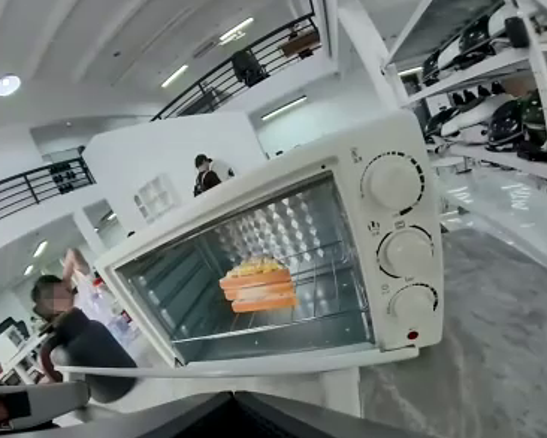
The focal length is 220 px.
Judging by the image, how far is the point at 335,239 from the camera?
0.447 meters

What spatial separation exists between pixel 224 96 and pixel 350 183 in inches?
213.55

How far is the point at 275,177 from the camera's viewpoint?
197 mm

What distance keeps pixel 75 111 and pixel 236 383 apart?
6480 mm

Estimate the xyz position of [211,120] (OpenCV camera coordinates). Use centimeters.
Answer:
(-92.9, -159.7, 349.8)

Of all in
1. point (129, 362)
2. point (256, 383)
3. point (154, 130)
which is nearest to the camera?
point (256, 383)

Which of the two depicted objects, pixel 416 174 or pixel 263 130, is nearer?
pixel 416 174

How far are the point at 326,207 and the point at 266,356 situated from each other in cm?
29.0

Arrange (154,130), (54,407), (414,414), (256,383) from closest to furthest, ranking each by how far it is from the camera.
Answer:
(54,407), (414,414), (256,383), (154,130)

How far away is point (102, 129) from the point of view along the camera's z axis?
15.644 feet

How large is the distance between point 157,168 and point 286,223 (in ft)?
13.200

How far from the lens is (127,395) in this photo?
1.011ft

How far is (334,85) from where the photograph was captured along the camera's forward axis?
4515mm

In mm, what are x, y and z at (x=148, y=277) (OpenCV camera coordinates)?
(-205, 89, 325)

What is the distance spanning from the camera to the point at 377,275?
207 millimetres

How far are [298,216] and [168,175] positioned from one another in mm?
3926

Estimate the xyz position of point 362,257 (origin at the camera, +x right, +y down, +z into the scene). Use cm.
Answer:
(8.5, 3.4, 20.8)

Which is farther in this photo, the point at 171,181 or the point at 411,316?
the point at 171,181

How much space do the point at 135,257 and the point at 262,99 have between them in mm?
4847

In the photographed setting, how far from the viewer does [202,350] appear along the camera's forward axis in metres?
0.354

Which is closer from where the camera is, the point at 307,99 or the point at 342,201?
the point at 342,201

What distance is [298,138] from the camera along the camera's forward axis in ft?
16.170

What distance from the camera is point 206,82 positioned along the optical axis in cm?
471.1
